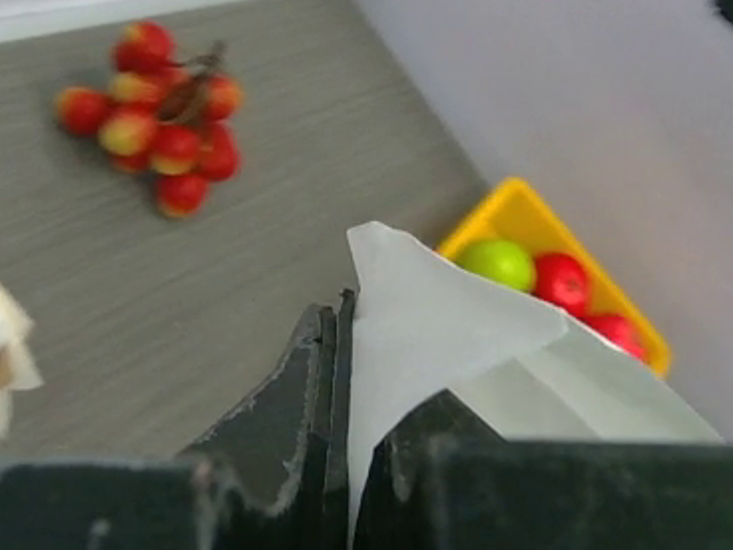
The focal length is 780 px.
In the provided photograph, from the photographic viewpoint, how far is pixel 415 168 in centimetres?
81.6

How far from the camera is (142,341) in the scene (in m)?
0.563

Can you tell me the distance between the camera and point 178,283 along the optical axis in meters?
0.599

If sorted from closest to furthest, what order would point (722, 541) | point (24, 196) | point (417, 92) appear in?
point (722, 541), point (24, 196), point (417, 92)

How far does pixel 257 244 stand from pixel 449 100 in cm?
36.5

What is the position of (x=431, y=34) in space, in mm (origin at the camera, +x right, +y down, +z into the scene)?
(75, -279, 894)

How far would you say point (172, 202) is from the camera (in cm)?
60.3

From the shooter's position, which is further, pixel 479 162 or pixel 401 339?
pixel 479 162

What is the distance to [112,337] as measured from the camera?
0.552m

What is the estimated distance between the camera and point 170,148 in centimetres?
58.1

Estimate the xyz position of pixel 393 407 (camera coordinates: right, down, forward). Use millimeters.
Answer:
(3, 15, 93)

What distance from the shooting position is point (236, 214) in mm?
659

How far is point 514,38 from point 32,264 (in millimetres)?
548

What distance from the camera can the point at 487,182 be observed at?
0.873 m

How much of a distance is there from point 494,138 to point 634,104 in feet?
0.555

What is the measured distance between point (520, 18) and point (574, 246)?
24.9 centimetres

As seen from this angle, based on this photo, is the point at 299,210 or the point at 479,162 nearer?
the point at 299,210

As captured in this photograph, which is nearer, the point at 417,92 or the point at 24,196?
the point at 24,196

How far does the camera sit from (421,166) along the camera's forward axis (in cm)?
82.1

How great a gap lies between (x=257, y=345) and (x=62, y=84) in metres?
0.264

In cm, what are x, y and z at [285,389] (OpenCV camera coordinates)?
(-1.0, 1.4, 9.9)

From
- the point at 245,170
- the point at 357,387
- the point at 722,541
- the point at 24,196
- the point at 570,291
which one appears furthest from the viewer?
the point at 570,291

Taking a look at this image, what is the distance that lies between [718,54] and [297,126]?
0.402 m
